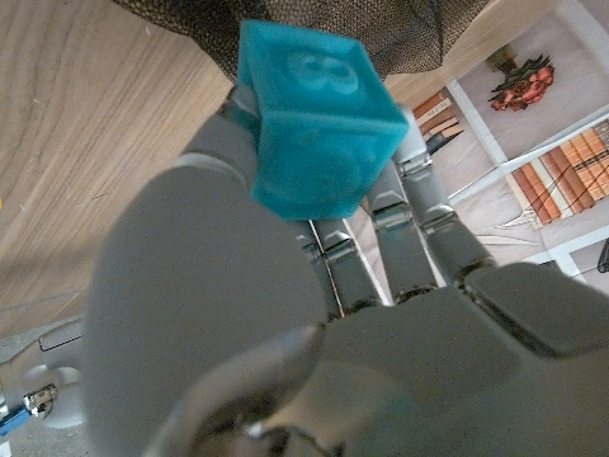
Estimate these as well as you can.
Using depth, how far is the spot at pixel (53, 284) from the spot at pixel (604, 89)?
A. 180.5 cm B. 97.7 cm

B

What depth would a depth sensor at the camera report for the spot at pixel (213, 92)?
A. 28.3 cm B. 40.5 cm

A

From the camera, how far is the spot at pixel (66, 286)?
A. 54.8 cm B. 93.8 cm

A

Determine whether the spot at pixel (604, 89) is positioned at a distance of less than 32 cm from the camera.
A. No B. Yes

A

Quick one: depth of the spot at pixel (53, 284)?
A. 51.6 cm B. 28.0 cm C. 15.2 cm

A

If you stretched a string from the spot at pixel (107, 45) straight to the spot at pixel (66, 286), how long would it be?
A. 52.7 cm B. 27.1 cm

A

